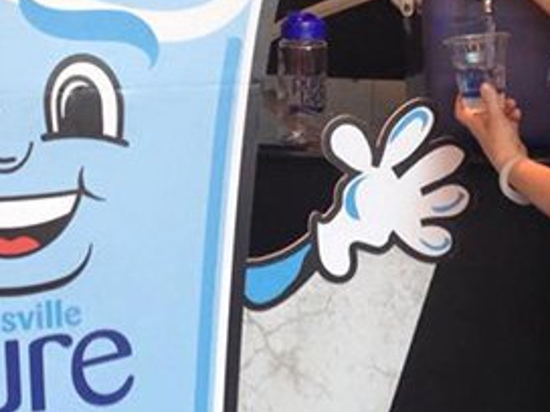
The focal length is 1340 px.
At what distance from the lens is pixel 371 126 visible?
172 centimetres

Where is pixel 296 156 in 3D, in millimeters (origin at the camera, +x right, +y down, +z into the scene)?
(27, -63, 1690)

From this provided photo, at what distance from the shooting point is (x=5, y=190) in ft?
4.73

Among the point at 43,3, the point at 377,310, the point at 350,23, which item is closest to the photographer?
the point at 43,3

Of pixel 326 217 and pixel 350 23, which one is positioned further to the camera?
pixel 350 23

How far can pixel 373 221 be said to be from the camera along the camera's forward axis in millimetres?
1631

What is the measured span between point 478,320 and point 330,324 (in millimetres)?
274

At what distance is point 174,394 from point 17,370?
187 mm

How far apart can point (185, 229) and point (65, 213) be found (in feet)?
0.45

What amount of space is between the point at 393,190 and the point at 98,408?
17.1 inches

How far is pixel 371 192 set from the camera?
162cm

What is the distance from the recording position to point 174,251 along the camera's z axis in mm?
1532

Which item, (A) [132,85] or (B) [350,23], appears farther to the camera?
(B) [350,23]

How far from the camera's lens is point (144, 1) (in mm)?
1445

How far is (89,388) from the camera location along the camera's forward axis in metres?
1.54

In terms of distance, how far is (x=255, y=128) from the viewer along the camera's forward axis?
153 cm

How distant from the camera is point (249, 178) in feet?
5.04

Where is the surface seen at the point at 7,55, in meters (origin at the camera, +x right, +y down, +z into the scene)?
(-0.28, -0.16, 1.42)

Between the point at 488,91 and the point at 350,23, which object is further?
the point at 350,23

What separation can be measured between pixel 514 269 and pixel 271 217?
36cm

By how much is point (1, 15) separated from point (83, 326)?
1.17ft

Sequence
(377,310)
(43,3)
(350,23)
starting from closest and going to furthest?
(43,3), (377,310), (350,23)

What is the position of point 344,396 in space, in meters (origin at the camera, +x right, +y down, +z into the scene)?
(0.09, 0.24, 1.71)
